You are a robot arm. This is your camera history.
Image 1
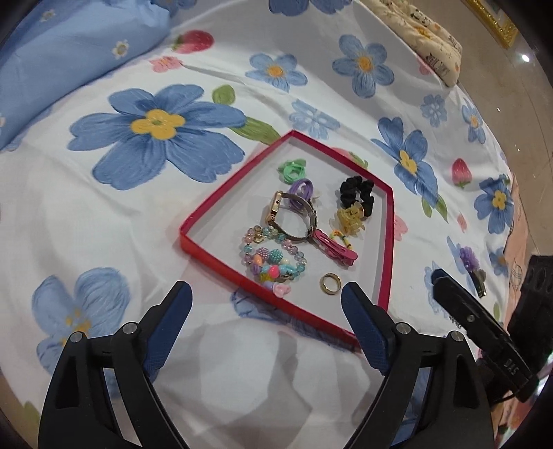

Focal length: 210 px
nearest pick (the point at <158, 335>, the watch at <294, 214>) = point at <158, 335>
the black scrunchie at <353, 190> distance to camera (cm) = 29.7
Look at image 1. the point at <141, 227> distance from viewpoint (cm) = 17.6
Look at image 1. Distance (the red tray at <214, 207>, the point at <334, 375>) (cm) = 19.7
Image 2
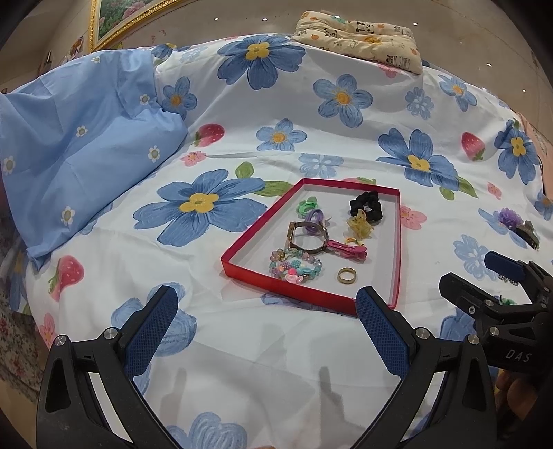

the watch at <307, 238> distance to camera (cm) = 32.0
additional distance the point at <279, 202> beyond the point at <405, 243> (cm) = 11.2
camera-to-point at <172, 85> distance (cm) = 60.2
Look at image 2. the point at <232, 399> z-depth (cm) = 11.9
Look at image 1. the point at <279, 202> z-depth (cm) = 23.1
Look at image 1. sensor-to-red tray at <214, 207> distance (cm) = 22.2
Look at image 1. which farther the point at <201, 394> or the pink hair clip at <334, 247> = pink hair clip at <334, 247>
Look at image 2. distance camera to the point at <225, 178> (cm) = 50.2
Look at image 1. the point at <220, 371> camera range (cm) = 10.6
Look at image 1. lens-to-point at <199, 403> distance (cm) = 8.9
